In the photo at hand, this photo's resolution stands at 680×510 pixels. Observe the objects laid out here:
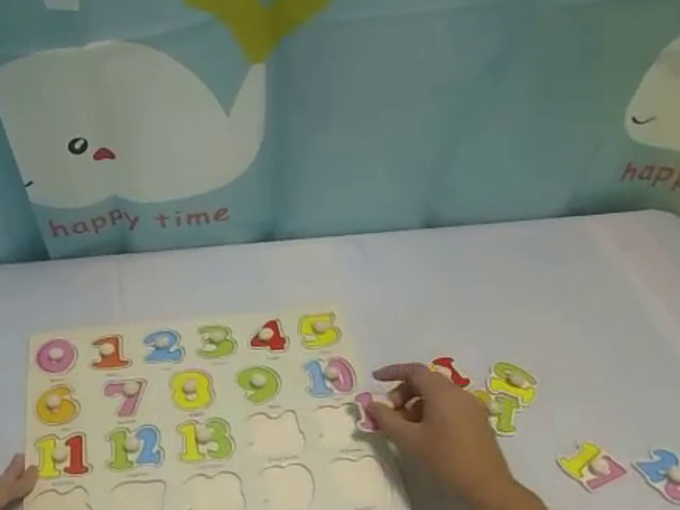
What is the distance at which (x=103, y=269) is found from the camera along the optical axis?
0.72 m

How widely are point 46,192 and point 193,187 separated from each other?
0.14 meters

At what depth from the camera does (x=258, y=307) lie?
2.316 feet

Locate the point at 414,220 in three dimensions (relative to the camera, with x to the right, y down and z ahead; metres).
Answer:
(0.075, -0.041, 0.804)

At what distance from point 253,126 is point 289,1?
0.13 metres

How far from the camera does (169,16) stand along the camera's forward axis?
522mm

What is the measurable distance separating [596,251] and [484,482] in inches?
15.20

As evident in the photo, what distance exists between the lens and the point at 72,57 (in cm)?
51.1

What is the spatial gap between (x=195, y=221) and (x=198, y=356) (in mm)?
156

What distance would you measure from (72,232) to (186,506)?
0.30 metres

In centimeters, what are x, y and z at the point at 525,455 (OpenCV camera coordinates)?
(14.4, 17.9, 64.0)

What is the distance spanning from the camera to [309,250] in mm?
776

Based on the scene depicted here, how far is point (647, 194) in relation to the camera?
862 mm

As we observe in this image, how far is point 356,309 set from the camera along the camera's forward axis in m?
0.72

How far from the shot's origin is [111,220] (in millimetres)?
685

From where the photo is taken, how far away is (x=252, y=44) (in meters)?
0.58

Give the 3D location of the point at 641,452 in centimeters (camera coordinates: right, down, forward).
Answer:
(23.2, 17.4, 65.0)

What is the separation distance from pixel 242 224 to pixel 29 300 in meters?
0.23
